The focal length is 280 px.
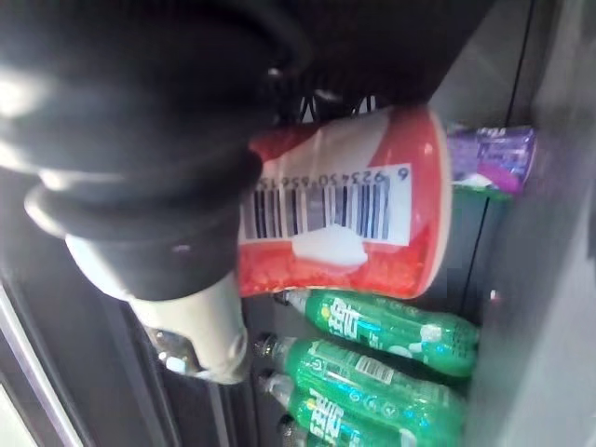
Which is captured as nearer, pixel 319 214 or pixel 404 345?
pixel 319 214

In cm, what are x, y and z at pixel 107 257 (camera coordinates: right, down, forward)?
(-4.1, 0.5, 6.3)

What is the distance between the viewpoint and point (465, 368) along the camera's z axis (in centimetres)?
23.7

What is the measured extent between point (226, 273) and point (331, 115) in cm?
6.0

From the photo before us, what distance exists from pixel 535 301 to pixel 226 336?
125 mm

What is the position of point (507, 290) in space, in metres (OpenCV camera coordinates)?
(0.136, 0.035, 0.176)

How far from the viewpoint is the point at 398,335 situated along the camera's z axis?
27.1cm

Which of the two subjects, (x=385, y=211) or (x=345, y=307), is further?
(x=345, y=307)

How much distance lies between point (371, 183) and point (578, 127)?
0.325 feet

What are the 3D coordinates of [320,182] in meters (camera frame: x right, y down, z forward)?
(0.009, -0.015, 0.080)

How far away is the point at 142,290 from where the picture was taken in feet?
0.229

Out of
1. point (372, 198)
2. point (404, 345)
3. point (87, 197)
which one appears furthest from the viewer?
point (404, 345)

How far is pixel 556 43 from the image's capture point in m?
0.174

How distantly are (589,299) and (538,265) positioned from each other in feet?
0.172

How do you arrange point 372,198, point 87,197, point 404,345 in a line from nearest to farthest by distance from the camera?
point 87,197 < point 372,198 < point 404,345

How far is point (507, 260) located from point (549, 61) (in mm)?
136

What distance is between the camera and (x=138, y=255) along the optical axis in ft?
0.210

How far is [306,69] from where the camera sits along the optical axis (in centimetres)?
6.1

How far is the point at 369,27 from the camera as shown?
0.052 meters

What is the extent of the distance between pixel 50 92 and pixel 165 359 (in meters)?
0.073

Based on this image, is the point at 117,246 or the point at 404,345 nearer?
the point at 117,246

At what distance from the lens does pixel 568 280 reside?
0.090 m

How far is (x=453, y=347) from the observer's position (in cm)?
24.4
